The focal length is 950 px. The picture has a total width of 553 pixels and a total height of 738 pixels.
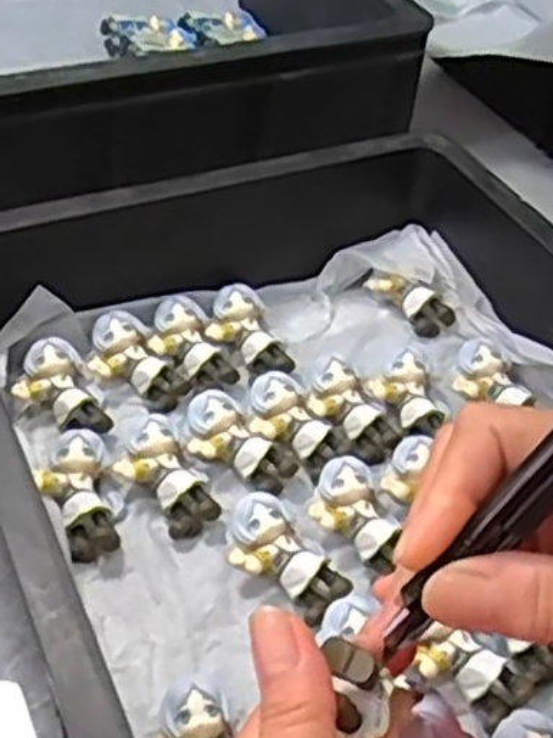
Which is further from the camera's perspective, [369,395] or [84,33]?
[84,33]

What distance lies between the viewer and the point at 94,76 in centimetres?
54.3

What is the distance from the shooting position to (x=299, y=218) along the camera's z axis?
2.008 ft

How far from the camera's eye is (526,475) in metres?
0.252

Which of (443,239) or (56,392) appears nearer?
(56,392)

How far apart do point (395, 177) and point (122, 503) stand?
26.6 centimetres

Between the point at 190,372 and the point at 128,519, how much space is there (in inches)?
3.97

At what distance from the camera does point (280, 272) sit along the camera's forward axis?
625 mm

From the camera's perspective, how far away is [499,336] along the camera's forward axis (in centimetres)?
54.7

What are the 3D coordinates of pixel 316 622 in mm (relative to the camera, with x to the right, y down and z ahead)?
(18, 110, 419)

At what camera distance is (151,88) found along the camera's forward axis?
57.5 cm

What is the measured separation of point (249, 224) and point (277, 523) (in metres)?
0.244

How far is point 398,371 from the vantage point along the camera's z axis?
1.712 ft

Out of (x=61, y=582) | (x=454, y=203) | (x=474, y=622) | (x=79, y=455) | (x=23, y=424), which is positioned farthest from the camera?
(x=454, y=203)

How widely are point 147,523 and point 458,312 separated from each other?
0.234 m

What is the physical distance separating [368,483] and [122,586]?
0.409 ft

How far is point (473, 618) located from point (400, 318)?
0.350 metres

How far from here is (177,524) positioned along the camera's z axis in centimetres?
45.1

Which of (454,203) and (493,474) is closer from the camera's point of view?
(493,474)

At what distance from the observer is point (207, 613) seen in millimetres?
423

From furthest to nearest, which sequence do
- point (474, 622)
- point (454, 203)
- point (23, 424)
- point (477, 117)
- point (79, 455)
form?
point (477, 117)
point (454, 203)
point (23, 424)
point (79, 455)
point (474, 622)

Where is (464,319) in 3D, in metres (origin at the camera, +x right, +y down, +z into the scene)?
(0.114, -0.030, 0.569)

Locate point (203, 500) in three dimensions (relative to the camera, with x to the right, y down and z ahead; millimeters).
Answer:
(-35, 62, 456)
